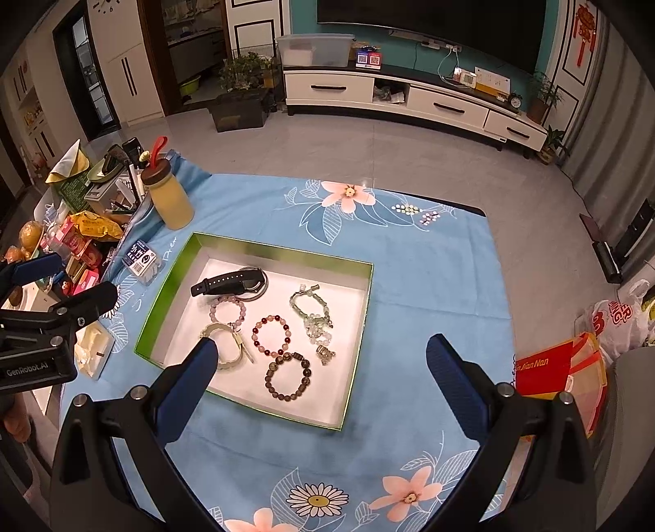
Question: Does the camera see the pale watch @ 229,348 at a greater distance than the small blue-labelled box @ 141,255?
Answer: No

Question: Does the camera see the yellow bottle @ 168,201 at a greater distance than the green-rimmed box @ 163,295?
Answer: Yes

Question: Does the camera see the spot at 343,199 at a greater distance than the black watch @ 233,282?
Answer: Yes

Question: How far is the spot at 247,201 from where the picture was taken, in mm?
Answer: Around 478 mm.

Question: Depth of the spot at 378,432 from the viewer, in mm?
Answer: 264 mm, roughly.

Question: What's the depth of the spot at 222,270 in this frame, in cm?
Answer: Estimated at 39.2 cm.

